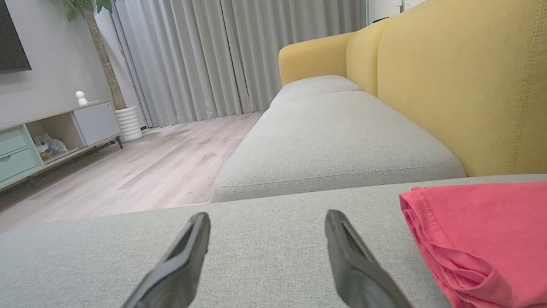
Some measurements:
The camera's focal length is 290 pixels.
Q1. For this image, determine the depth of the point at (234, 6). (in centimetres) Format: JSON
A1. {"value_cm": 349}

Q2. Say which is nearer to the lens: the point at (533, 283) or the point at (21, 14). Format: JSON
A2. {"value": "point at (533, 283)"}

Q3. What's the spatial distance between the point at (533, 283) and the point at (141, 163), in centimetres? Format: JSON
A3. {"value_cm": 244}

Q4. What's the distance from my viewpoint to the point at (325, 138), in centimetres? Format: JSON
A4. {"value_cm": 74}

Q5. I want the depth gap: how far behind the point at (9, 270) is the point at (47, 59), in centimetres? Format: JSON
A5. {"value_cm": 231}

